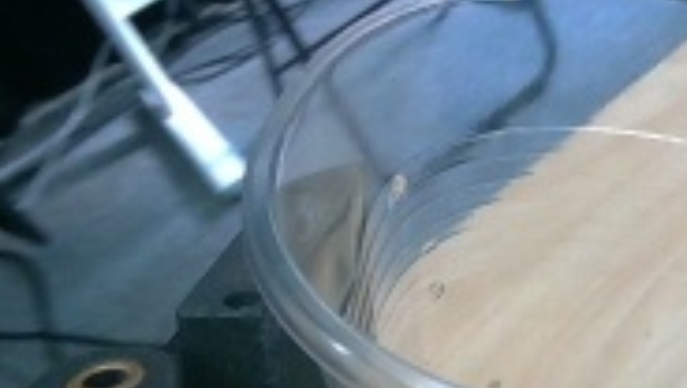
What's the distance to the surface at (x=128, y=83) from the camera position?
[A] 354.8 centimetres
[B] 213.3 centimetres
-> [B] 213.3 centimetres
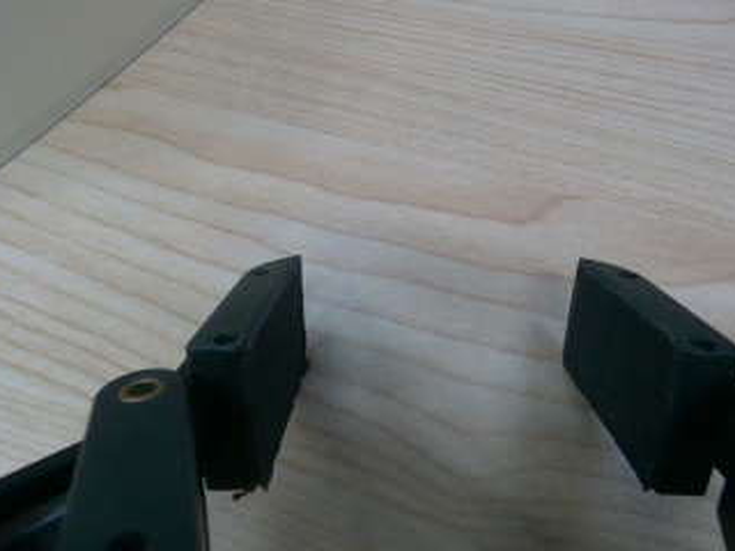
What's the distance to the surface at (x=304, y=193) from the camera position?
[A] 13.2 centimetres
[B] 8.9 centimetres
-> [A] 13.2 centimetres
